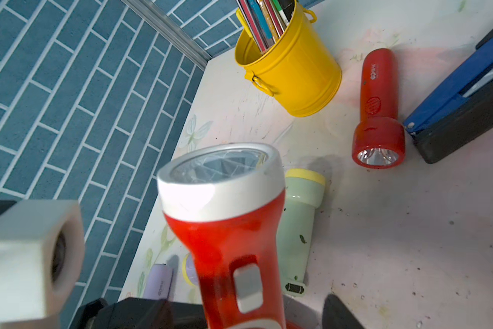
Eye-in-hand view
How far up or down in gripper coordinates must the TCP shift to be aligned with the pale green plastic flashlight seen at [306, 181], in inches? 2.1 inches down
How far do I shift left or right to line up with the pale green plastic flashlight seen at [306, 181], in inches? 2.7 inches right
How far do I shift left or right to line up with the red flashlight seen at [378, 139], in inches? 4.9 inches right
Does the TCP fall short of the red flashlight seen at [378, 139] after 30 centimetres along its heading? No
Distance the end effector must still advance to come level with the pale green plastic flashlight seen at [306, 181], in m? 0.173 metres
